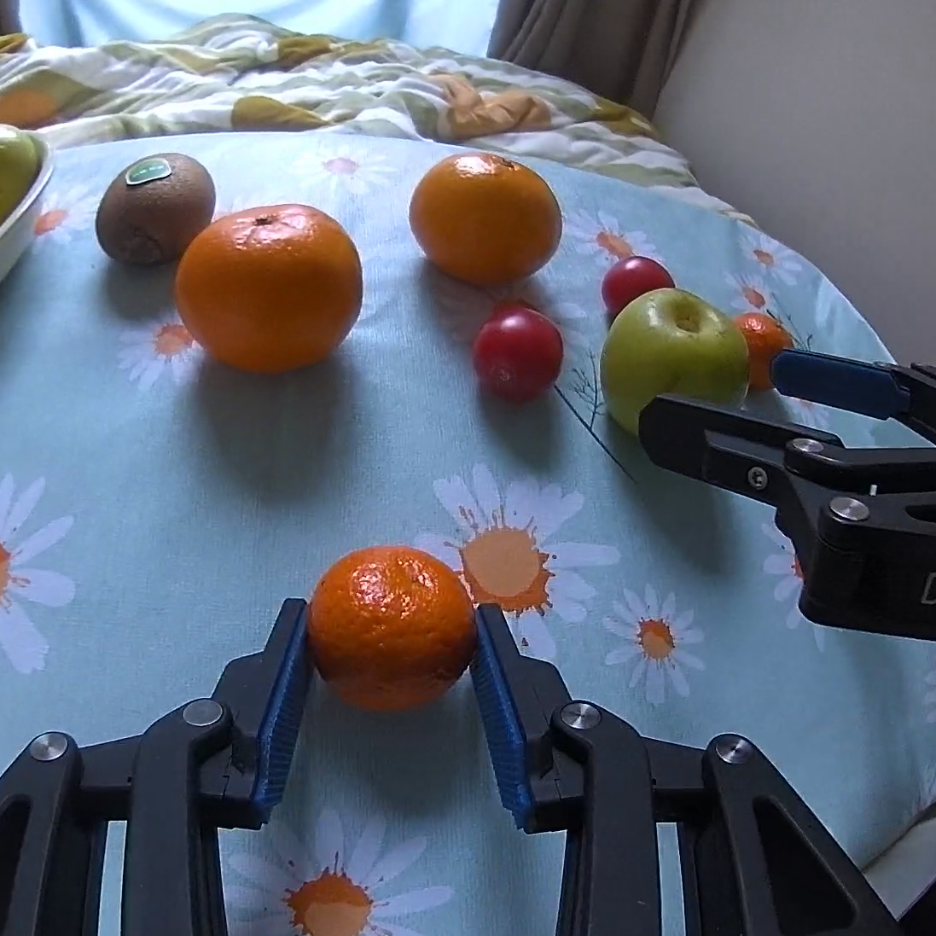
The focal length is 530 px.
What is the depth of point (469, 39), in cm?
105.1
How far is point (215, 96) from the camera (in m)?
0.545
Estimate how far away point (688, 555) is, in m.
0.151
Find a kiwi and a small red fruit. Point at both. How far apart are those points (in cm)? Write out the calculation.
Kiwi: pixel (157, 204), depth: about 15.8 cm
Small red fruit: pixel (517, 346), depth: about 15.4 cm
Offset in the image plane: about 13.7 cm
Depth offset = 15.8 - 15.4 = 0.4 cm
Straight-line distance = sqrt(offset in the image plane^2 + depth offset^2) = sqrt(13.7^2 + 0.4^2) = 13.7 cm
